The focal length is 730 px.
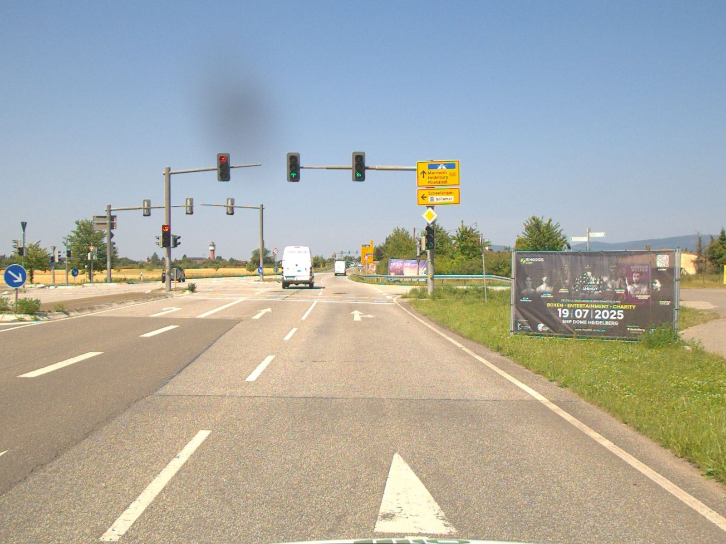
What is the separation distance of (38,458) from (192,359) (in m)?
6.47

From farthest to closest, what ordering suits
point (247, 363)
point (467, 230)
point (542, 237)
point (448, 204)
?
point (467, 230) > point (542, 237) > point (448, 204) > point (247, 363)

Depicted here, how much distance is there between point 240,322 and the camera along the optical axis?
2061cm

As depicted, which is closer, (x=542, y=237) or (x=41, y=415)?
(x=41, y=415)

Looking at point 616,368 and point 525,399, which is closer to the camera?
point 525,399

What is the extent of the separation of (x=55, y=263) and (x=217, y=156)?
49.5m

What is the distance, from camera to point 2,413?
7712 millimetres

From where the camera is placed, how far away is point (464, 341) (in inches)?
627

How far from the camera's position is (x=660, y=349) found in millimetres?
13181

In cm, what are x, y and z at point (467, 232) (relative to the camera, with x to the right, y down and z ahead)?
(1071, -385, 7502)

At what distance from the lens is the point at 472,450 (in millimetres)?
6346

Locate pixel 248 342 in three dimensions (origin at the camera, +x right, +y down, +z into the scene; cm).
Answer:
(-237, 139, 1528)

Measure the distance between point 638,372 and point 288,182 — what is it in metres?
27.9

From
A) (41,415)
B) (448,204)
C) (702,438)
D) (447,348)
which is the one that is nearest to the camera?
(702,438)

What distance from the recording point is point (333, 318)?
22.5m

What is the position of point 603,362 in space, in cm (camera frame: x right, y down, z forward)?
(380, 137, 1155)

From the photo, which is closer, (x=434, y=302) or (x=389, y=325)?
(x=389, y=325)

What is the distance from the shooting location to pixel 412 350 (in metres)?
14.1

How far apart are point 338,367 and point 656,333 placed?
6.77 m

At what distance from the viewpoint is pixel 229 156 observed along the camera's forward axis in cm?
3808

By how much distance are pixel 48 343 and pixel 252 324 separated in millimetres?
6477

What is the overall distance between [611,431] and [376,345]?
318 inches

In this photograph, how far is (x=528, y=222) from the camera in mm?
68409
